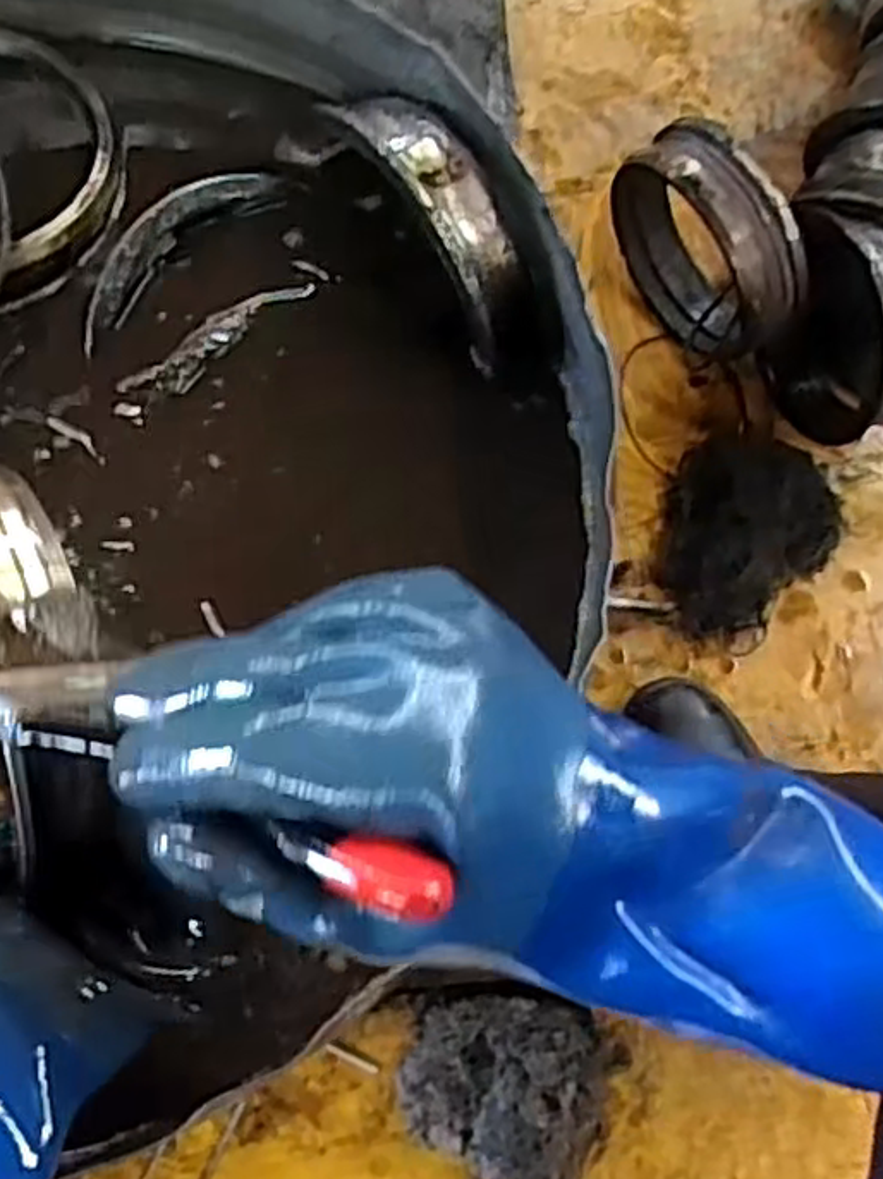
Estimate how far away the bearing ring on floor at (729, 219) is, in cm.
86.3
